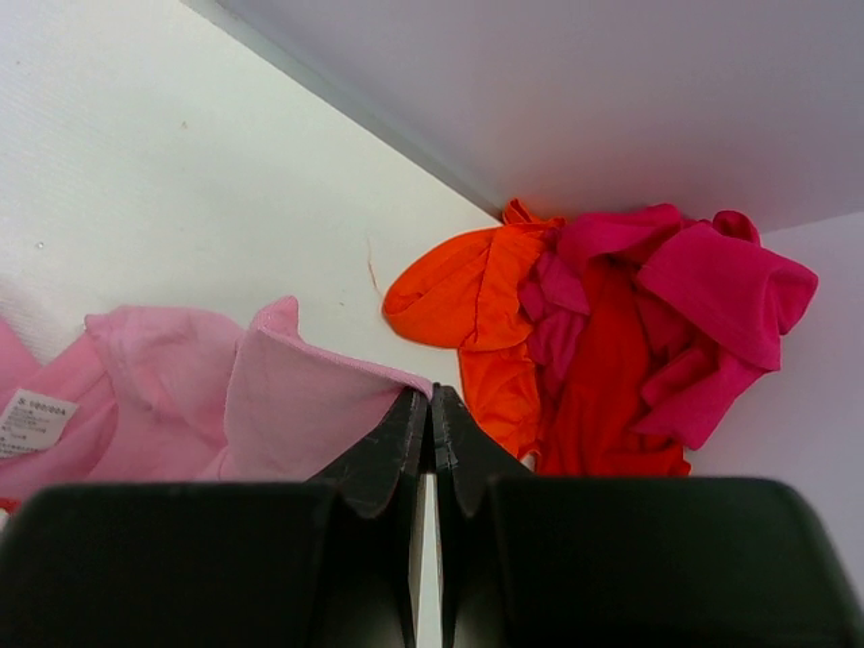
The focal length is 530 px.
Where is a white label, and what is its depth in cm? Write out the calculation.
Pixel: (34, 419)
Edge pixels: (27, 451), (43, 396)
Apparent size = √((43 − 27)² + (451 − 396)²) = 57 px
Real size ≈ 3.1 cm
Distance from the camera = focal length × real size / apparent size = 530 × 3.1 / 57 = 28.8 cm
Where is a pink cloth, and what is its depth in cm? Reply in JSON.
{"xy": [184, 397], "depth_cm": 34.7}
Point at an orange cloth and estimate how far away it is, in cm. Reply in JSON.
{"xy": [454, 300], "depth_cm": 51.9}
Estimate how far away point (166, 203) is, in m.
0.375
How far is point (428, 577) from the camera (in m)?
0.117
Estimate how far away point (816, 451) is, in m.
0.447
